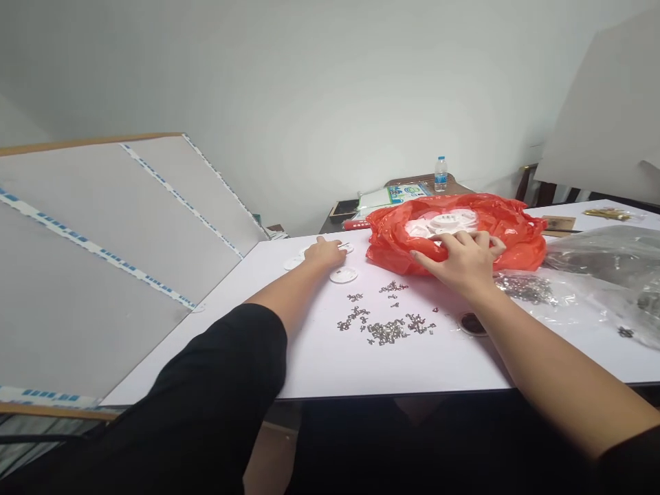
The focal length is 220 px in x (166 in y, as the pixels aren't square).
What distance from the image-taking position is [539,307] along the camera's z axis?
0.305 metres

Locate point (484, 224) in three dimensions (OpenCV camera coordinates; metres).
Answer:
(0.331, -0.065, 0.415)

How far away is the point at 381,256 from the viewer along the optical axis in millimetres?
515

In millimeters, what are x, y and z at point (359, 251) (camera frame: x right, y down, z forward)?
(89, 15, 621)

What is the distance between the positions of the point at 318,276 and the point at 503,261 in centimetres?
36.0

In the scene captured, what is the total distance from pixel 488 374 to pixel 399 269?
271 mm

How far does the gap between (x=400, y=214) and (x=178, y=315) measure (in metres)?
0.590

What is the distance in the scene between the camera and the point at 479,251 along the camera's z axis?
28.0 cm

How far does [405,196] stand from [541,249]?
0.809m

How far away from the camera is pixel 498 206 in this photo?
1.600 feet

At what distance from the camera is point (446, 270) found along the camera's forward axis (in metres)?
0.298

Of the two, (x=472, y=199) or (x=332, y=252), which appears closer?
(x=332, y=252)

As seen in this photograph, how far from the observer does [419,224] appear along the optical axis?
0.553m

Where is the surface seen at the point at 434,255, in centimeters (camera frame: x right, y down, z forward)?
(16.7, 1.7, 32.4)

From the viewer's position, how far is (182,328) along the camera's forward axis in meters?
0.553

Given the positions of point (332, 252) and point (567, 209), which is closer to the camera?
point (332, 252)

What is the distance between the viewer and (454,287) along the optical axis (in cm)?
28.8

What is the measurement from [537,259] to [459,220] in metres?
0.200

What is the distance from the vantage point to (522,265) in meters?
0.355

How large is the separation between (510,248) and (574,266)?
13.7 cm
